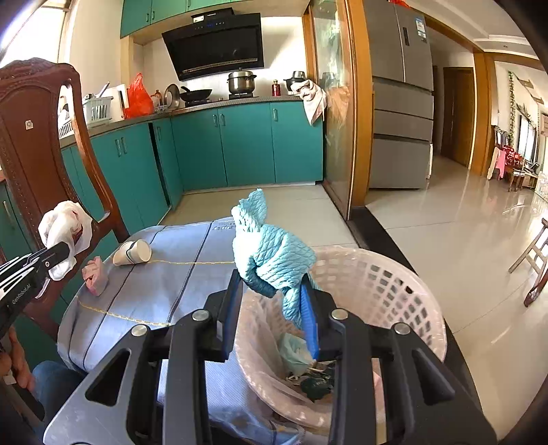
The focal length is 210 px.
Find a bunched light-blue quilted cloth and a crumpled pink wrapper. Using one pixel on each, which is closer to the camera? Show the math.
Bunched light-blue quilted cloth: at (270, 252), depth ≈ 11.0 cm
Crumpled pink wrapper: at (95, 277), depth ≈ 30.6 cm
Compare the depths: 11.0 < 30.6
Answer: bunched light-blue quilted cloth
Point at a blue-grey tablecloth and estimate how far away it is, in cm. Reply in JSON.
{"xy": [164, 287], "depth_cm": 34.7}
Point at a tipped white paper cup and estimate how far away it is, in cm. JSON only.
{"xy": [133, 252], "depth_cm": 38.5}
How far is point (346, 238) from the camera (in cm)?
114.4
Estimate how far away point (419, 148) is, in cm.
144.6
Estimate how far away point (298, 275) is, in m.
0.106
